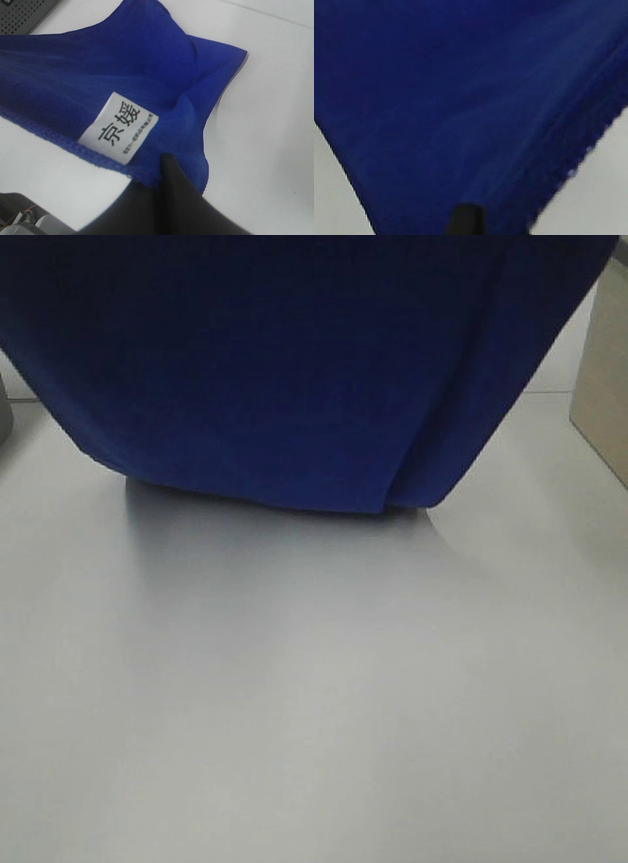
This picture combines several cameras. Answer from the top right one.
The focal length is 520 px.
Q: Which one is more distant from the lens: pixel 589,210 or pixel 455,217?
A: pixel 589,210
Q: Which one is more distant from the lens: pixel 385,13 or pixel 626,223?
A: pixel 385,13
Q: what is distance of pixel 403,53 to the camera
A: about 50.6cm
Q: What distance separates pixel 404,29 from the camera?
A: about 51.6cm
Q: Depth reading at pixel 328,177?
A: about 50.5cm
